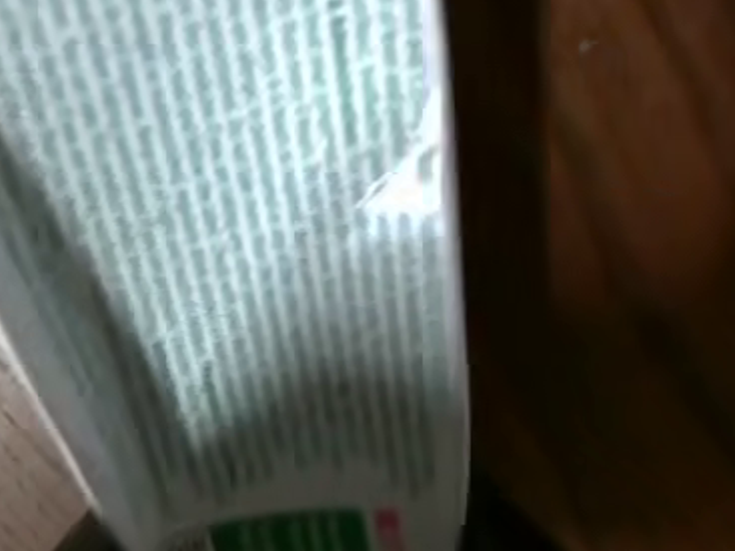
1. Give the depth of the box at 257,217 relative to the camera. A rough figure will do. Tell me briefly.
Seen from the camera, the box at 257,217 lies at a depth of 0.08 meters.
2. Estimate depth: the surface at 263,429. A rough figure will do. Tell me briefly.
The surface at 263,429 has a depth from the camera of 0.08 meters.
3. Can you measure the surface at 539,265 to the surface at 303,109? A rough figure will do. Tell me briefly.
As the crow flies, the surface at 539,265 to the surface at 303,109 is 0.04 meters.
